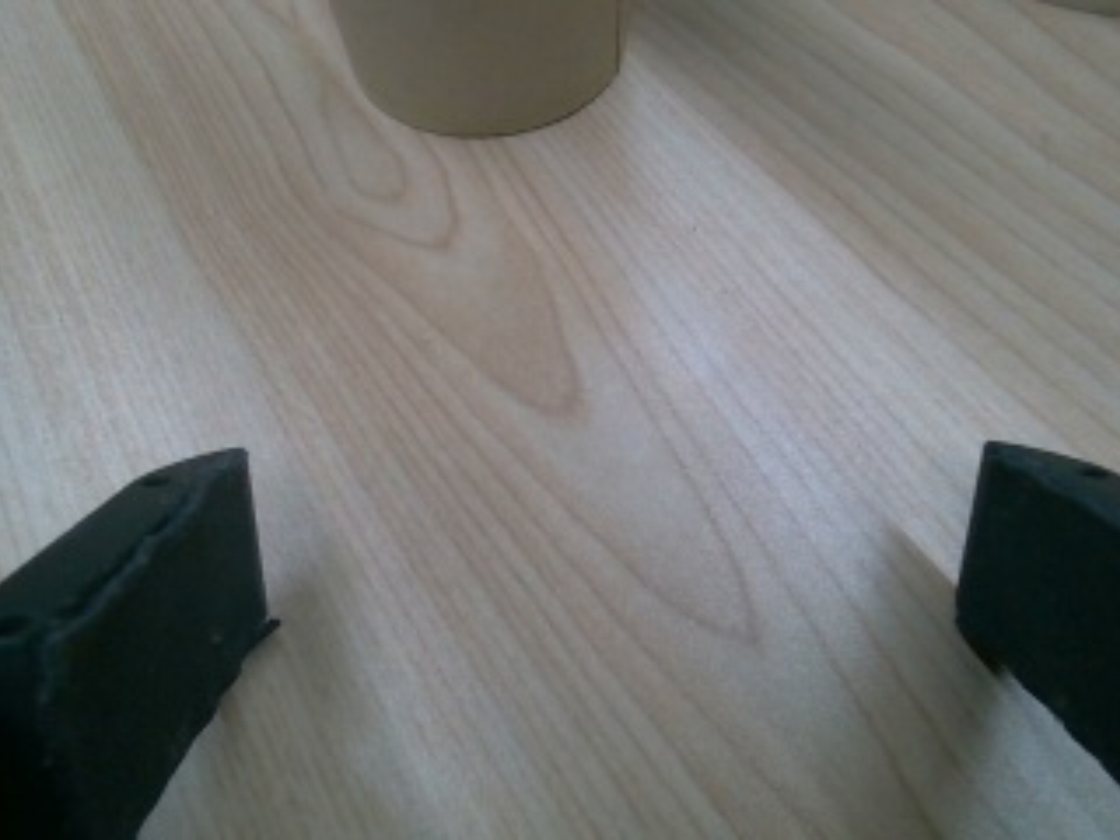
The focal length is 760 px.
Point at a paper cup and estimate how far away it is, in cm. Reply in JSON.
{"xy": [477, 68], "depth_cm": 12.3}
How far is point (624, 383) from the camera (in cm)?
11.2
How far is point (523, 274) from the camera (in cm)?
12.2
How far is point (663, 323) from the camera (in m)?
0.12
